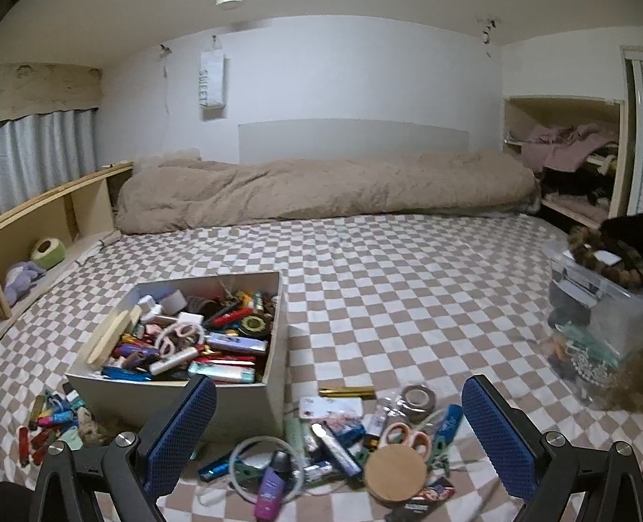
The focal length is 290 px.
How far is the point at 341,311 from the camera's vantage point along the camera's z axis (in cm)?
57.3

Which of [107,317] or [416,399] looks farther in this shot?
[107,317]

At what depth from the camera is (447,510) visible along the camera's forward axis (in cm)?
19.4

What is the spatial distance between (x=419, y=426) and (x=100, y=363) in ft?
1.49

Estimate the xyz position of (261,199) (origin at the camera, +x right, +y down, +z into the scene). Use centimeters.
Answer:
(-23.6, -24.6, 112.4)

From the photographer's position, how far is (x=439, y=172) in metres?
1.11

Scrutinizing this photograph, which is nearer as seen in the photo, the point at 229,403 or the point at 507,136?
the point at 229,403

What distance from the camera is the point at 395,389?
37.6 cm

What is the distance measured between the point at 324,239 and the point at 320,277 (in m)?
0.25

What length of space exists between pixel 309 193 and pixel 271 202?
15.0cm

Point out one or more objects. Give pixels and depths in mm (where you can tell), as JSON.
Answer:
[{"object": "tape roll", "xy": [418, 397], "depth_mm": 331}, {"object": "white cardboard box", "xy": [248, 409], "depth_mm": 278}, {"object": "clear plastic bin", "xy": [621, 332]}, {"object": "round wooden lid", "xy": [395, 476], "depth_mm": 231}, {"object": "purple bottle", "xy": [272, 487], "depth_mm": 227}]

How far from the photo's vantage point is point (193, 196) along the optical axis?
1.11 metres

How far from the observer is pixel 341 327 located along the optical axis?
0.53 meters

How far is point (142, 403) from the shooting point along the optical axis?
0.27 metres

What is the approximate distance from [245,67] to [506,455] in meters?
1.54

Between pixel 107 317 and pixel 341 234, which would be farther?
pixel 341 234

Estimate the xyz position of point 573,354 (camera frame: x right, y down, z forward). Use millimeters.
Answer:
(408, 140, 321)

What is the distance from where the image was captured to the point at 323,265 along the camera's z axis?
2.496 ft
